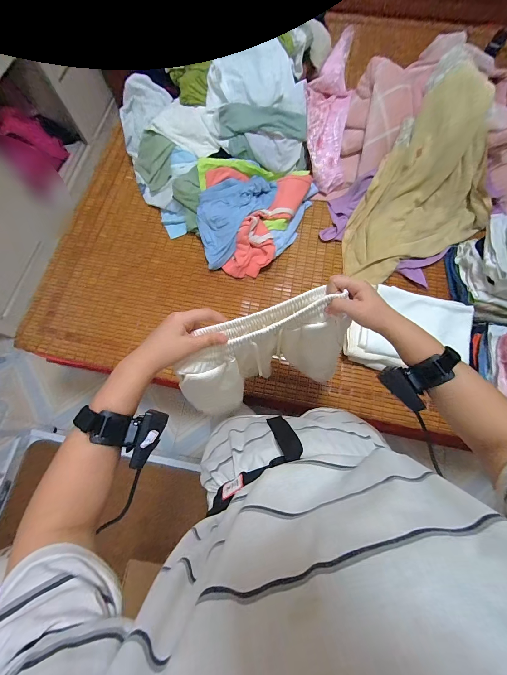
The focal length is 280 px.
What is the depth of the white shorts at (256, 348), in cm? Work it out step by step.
Edge pixels: (178, 384), (350, 324)
True size: about 32.2 cm
Apparent size = sqrt((350 - 178)^2 + (384 - 324)^2) = 182 px
Distance from the camera = focal length * true size / apparent size = 280 * 32.2 / 182 = 49.5 cm
